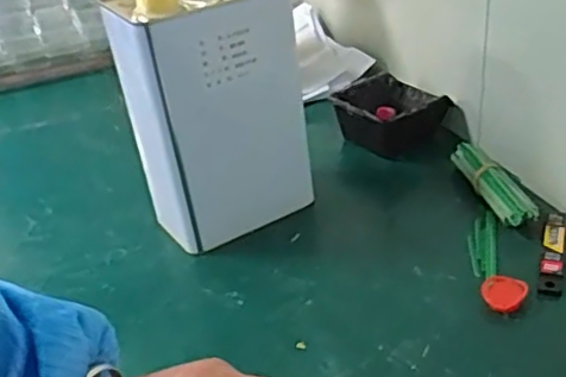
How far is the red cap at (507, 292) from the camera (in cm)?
69.0
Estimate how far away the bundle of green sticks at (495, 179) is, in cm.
82.6
